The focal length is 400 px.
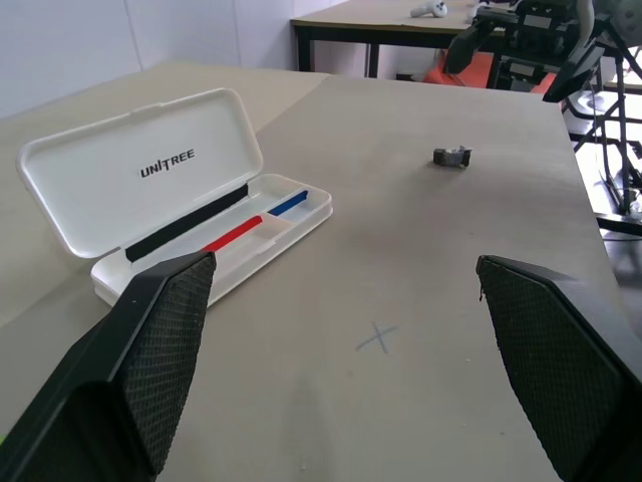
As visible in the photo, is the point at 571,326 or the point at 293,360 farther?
the point at 293,360

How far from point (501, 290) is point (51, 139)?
26.8cm

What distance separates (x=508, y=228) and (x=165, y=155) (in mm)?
290

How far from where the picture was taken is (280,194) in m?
0.373

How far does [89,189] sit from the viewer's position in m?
0.270

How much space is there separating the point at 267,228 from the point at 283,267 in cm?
5.1

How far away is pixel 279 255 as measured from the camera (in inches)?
11.81

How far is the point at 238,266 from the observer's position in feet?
0.908

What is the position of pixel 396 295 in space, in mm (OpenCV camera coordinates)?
(52, 36, 265)

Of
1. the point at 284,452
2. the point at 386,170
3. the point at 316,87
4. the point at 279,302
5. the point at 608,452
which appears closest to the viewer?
the point at 608,452

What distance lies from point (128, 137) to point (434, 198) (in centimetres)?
26.6

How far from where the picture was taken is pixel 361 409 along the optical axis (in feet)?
0.654

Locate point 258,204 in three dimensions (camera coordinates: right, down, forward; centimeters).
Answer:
(-5.6, -3.5, 36.0)

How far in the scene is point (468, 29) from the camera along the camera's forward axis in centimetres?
33.0

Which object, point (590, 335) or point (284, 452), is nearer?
point (590, 335)

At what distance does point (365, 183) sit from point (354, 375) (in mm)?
226

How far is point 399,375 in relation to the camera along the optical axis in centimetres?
21.4

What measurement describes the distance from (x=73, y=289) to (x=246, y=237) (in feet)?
0.414

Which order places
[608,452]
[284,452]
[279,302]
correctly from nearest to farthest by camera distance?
[608,452], [284,452], [279,302]

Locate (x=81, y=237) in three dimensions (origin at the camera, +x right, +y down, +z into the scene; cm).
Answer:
(-16.5, -0.3, 27.3)

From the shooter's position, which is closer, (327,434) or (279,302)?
(327,434)

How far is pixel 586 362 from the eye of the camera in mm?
63

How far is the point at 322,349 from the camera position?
230 millimetres
